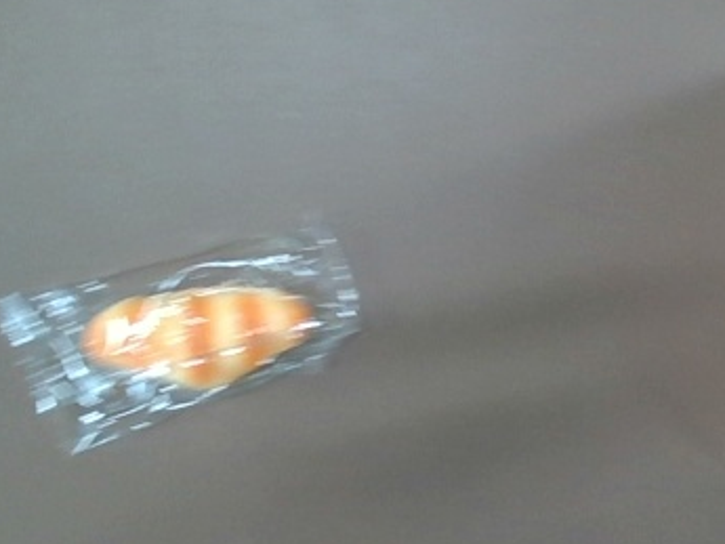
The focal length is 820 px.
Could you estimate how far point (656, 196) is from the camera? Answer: 517 mm
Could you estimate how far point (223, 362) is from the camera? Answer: 507 mm
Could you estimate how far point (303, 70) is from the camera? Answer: 509 mm
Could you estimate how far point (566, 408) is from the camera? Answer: 537 mm
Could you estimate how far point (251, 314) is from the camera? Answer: 503 mm
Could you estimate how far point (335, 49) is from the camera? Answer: 507 mm
